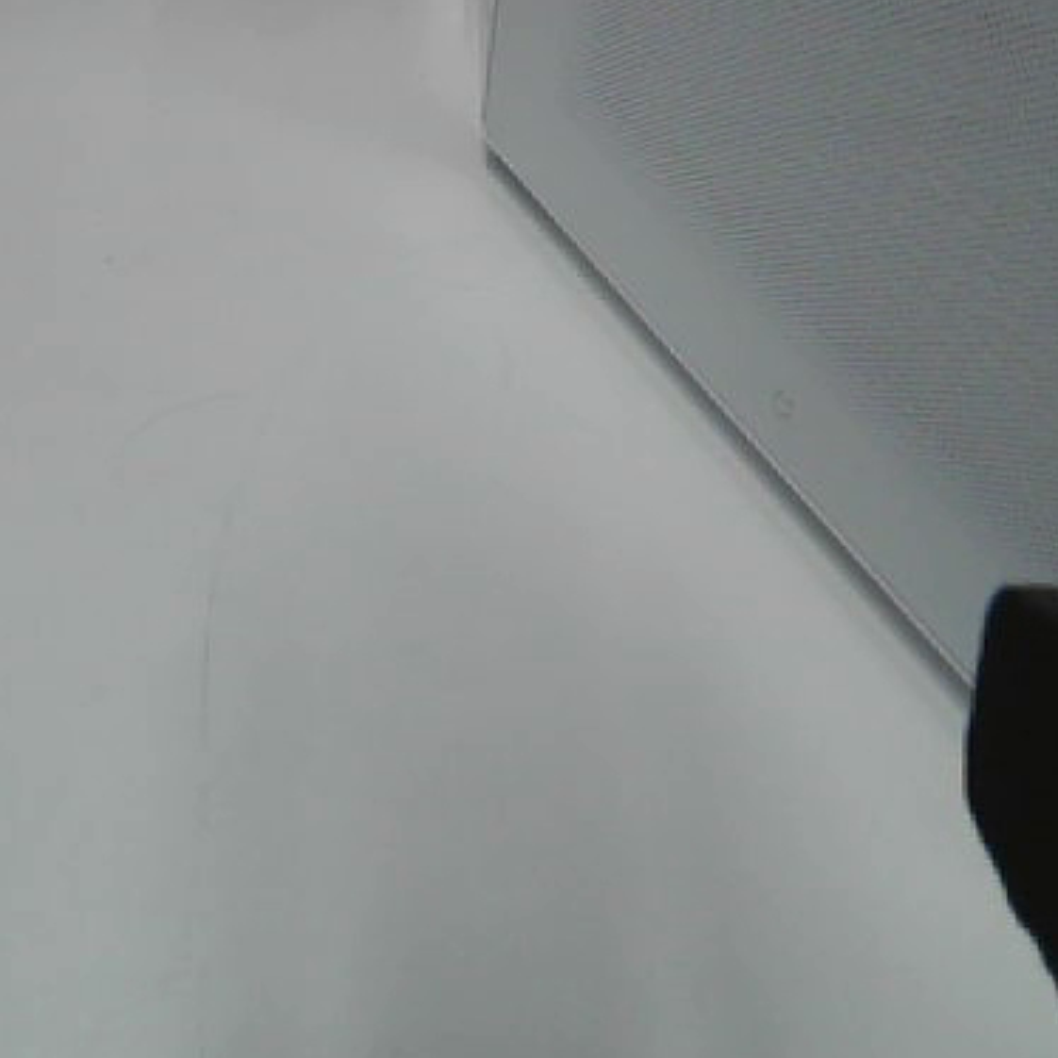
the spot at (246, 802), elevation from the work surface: 0 inches.
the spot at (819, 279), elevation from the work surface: 3 inches.
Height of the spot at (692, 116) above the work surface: 4 inches.
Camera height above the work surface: 14 inches.
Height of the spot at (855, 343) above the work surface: 3 inches.
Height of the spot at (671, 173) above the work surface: 3 inches.
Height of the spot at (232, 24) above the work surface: 0 inches.
